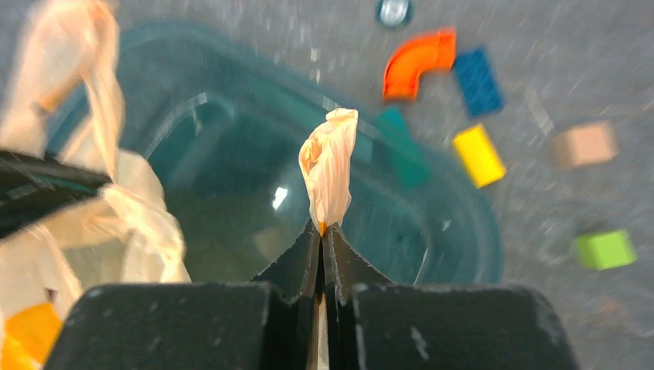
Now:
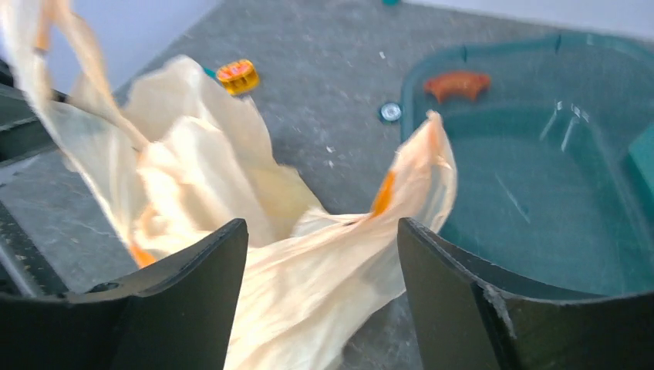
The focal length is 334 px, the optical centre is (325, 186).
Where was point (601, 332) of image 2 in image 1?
on the gripper
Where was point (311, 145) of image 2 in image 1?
[288, 48]
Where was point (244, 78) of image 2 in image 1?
out of view
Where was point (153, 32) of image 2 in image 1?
out of view
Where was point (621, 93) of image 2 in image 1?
out of view
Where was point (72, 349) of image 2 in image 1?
on the gripper
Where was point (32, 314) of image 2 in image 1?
on the gripper
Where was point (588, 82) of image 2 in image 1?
out of view
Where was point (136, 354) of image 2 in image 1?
on the gripper
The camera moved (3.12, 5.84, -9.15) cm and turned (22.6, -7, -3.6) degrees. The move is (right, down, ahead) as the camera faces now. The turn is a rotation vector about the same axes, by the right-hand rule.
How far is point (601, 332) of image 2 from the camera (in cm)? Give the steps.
In image 1: it moves with the camera, so can't triangulate
Depth by eye ≈ 4.4 cm
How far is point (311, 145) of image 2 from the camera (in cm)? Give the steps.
In image 1: (288, 48)
Lens distortion: small
With the camera's turn undone = (288, 48) rotated by (-22.6, 7, 3.6) degrees = (335, 187)
Parallax in y = 187 − 145 = 42 px
Pixels from centre = 187 − 186 = 1 px
Depth = (focal length × move down − pixels from centre × move ahead) / parallax = (334 × 5.84 − 1 × (-9.15)) / 42 = (1950.56 − (-9.15)) / 42 = 1959.71 / 42 = 46.7 cm
